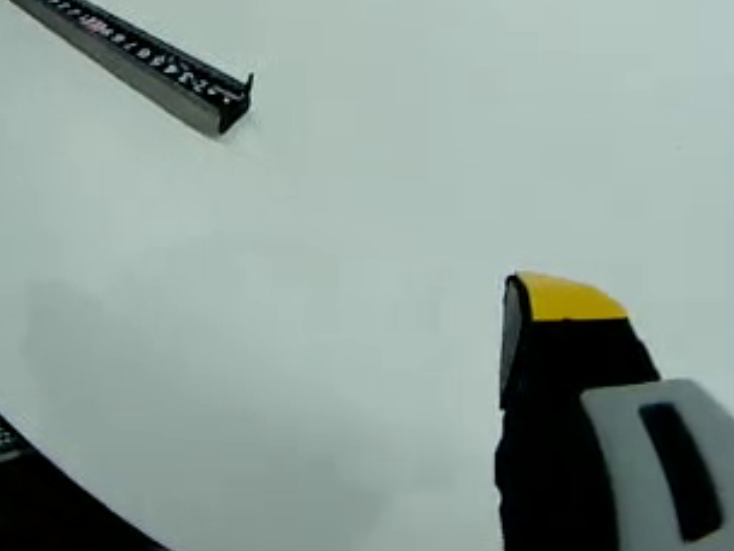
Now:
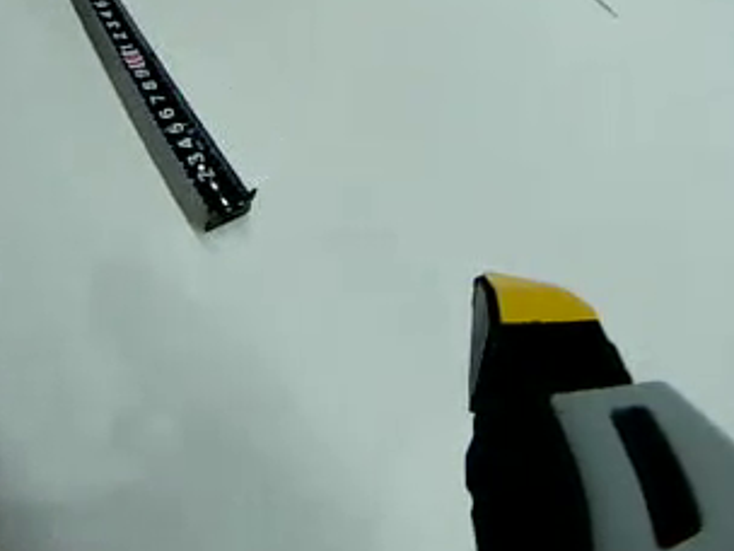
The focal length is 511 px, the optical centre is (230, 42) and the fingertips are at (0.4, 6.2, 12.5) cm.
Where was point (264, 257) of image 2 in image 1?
[274, 146]
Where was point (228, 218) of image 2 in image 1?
[235, 115]
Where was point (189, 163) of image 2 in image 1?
[182, 82]
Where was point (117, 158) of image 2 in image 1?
[106, 106]
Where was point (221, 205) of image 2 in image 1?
[224, 105]
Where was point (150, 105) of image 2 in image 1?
[127, 51]
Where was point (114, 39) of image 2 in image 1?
[69, 17]
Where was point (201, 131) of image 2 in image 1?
[181, 55]
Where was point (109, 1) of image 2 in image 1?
out of view
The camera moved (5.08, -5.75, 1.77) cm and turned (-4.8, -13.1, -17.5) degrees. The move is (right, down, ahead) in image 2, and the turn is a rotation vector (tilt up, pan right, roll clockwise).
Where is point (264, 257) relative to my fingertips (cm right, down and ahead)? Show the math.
In image 1: (274, 146)
Lens distortion: too large to triangulate
Estimated depth: about 22.2 cm
Right of the camera: about 1.6 cm
Down from the camera: about 9.9 cm
Offset = (right, down, depth) - fingertips = (1.6, 9.9, 22.2) - (0.4, 6.2, 12.5) = (1.2, 3.7, 9.7) cm
Would the fingertips close on that exact spot? no
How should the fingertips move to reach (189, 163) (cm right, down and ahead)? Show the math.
In image 1: (182, 82)
Lens distortion: small
Corrected for the turn = (182, 82) rotated by (4.8, 13.1, 17.5) degrees = (294, 41)
Parallax in y = 41 - 163 = -122 px
Pixels from centre = 41 - 42 = -1 px
Depth = (focal length * move down - pixels from centre * move ahead) / parallax = (511 * (-5.75) - (-1) * 1.77) / (-122) = (-2938.25 - (-1.77)) / (-122) = -2936.48 / (-122) = 24.1 cm
Right of the camera = (x - centre x) * depth / focal length = (189 - 230) * 24.1 / 511 = -1.9 cm
Down from the camera = (y - centre y) * depth / focal length = (163 - 42) * 24.1 / 511 = 5.7 cm
Offset = (right, down, depth) - fingertips = (-1.9, 5.7, 24.1) - (0.4, 6.2, 12.5) = (-2.3, -0.5, 11.6) cm
Would the fingertips close on that exact spot? no
